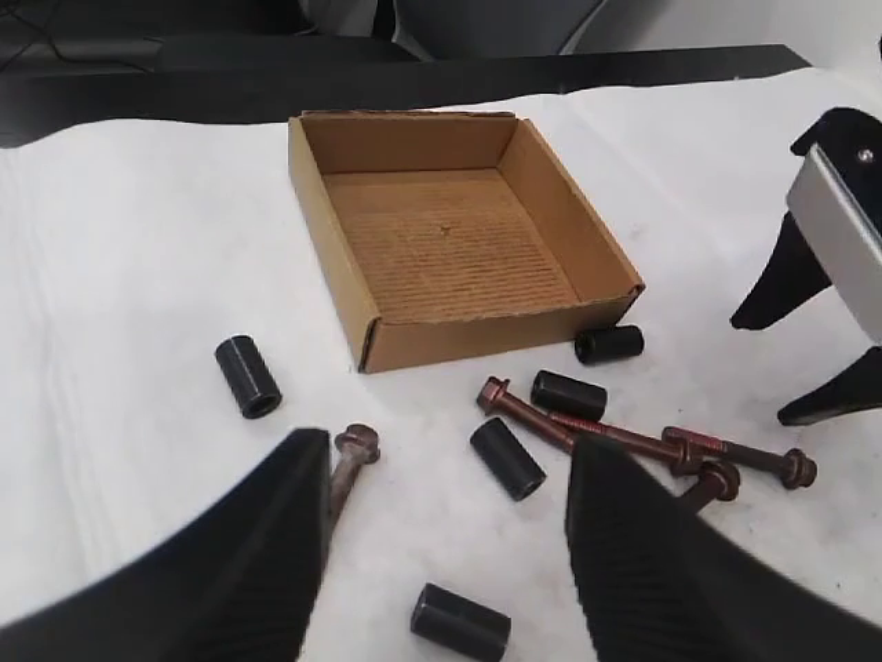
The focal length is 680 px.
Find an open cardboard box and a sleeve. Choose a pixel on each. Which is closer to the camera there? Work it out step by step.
Open cardboard box: pixel (455, 247), depth: about 39.9 cm
Sleeve: pixel (463, 621), depth: about 24.4 cm
Depths: 24.4 < 39.9
Answer: sleeve
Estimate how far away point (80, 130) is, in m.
0.380
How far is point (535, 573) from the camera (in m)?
0.279
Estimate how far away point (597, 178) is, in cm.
49.5
